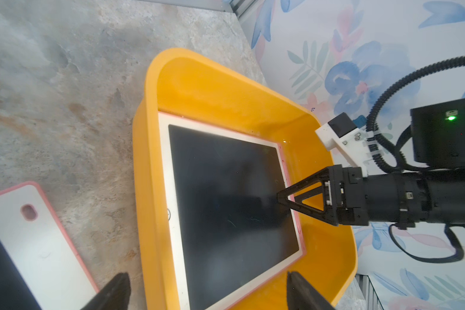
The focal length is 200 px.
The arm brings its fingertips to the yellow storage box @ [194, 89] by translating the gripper two centimetres to the left, six centimetres up and fifteen centimetres forward.
